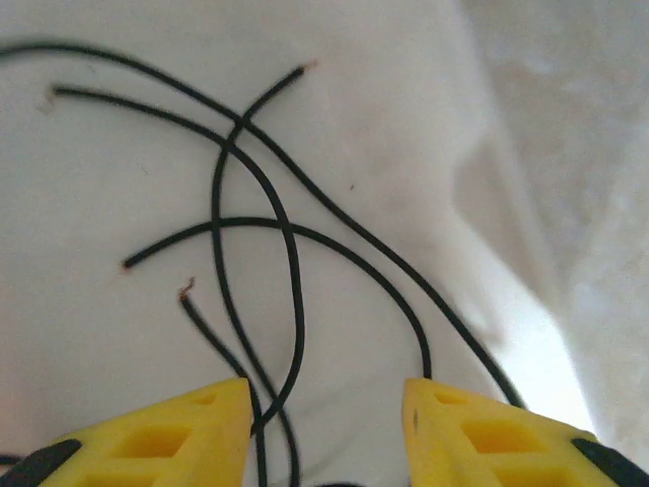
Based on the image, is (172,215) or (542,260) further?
(542,260)

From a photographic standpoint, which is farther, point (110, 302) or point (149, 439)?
point (110, 302)

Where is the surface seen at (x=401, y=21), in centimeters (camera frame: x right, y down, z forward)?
(3.1, -9.3, 16.2)

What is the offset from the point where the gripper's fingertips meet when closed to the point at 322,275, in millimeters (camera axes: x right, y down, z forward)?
(-1, -25, 56)

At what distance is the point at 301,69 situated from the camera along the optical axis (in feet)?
0.478

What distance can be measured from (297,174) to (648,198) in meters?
0.170

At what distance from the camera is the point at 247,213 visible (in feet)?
0.471

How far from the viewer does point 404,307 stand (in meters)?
0.155

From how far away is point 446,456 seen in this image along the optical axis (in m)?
0.065

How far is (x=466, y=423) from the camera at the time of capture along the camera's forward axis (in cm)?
7.0

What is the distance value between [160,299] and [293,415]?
0.209ft

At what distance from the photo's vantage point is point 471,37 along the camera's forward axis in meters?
0.169

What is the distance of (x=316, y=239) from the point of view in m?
0.148

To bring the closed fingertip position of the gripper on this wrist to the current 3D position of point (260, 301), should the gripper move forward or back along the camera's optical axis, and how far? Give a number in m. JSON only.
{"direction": "forward", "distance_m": 0.051}

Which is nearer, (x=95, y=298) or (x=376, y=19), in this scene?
(x=95, y=298)

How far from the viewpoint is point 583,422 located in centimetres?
17.8

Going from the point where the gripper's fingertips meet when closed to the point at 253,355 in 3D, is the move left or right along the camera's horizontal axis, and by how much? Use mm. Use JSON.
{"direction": "left", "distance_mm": 26}

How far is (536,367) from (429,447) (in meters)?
0.125

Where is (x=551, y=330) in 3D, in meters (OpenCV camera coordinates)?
(0.100, 0.036, 0.175)

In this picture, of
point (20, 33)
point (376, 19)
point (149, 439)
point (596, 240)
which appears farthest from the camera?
point (596, 240)

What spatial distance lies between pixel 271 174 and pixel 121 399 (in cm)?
9.3

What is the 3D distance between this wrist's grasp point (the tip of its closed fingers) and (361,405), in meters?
0.066

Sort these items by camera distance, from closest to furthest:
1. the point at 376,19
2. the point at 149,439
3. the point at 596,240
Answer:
1. the point at 149,439
2. the point at 376,19
3. the point at 596,240

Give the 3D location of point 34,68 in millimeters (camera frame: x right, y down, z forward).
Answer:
(-92, -57, 125)

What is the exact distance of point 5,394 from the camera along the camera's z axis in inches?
4.86

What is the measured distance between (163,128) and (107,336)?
0.240 ft

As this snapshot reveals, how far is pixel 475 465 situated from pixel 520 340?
131mm
